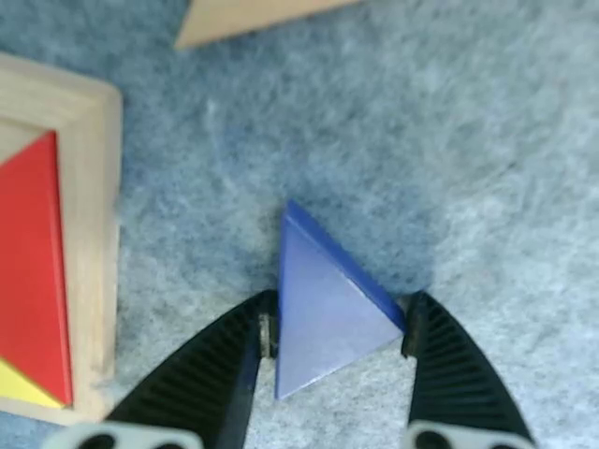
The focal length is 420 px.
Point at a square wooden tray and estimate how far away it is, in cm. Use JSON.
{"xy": [89, 121], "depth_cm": 8.6}
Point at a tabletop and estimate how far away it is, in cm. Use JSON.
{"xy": [469, 140], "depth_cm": 8.9}
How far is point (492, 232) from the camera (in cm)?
10.1
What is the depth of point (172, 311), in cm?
12.6
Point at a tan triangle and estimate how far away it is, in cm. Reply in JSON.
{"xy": [243, 14], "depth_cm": 7.2}
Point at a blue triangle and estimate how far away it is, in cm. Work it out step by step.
Pixel: (327, 304)
Endpoints: (278, 299), (396, 303)
Size in pixels = sqrt((396 - 278)^2 + (303 - 299)^2) = 118 px
True size: about 3.1 cm
Depth = focal length * true size / size in pixels = 420 * 3.1 / 118 = 11.0 cm
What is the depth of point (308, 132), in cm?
9.2
